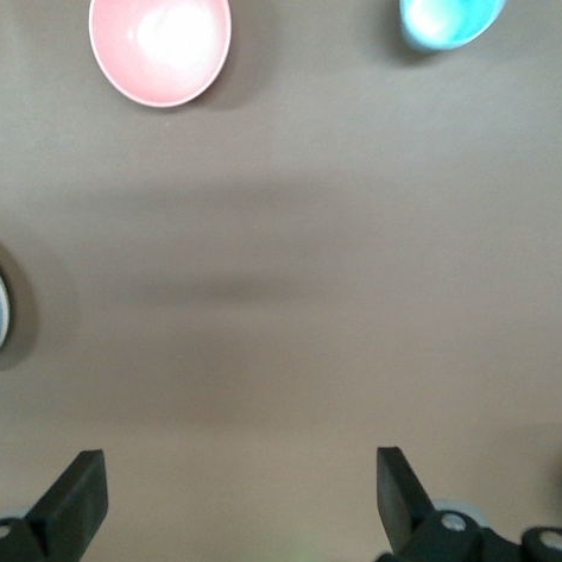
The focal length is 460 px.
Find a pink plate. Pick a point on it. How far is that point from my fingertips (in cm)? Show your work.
Where the fingertips would meet: at (243, 454), depth ≈ 16.4 cm
Pink plate: at (160, 50), depth ≈ 47.7 cm
Ahead = object depth - fingertip depth = 47.7 - 16.4 = 31.3 cm
Right of the fingertips ≈ -10.7 cm
Down from the fingertips ≈ -30.7 cm
Straight-line distance = √(ahead² + right² + down²) = √(31.3² + (-10.7)² + (-30.7)²) = 45.1 cm
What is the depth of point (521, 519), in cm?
58.4
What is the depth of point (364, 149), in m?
0.48
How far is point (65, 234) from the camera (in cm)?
56.1
